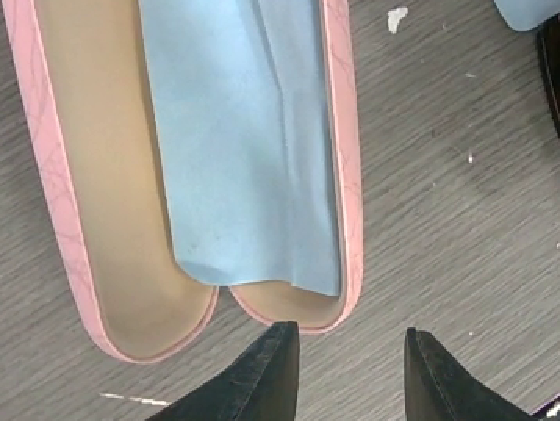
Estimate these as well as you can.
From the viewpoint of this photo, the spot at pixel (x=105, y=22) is 212 millimeters away.
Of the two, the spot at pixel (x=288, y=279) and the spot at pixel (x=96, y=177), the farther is the spot at pixel (x=288, y=279).
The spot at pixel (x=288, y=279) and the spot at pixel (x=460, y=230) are 81 millimeters apart.
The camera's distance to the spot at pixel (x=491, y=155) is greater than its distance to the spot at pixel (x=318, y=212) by 40 millimeters.
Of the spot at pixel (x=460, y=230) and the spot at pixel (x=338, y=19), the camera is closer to the spot at pixel (x=338, y=19).
